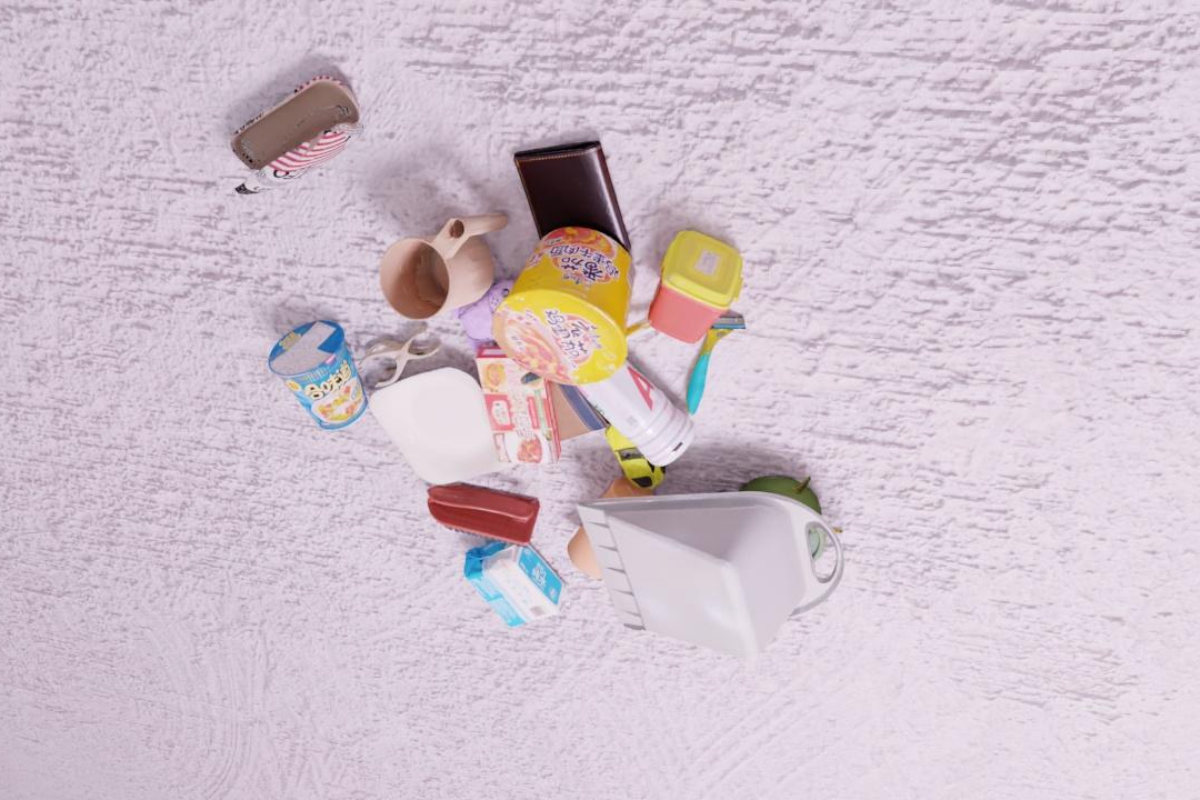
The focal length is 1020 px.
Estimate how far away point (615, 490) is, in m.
1.23
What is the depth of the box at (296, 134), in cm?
104.7
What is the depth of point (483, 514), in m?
1.28
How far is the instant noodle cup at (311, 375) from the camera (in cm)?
123.5
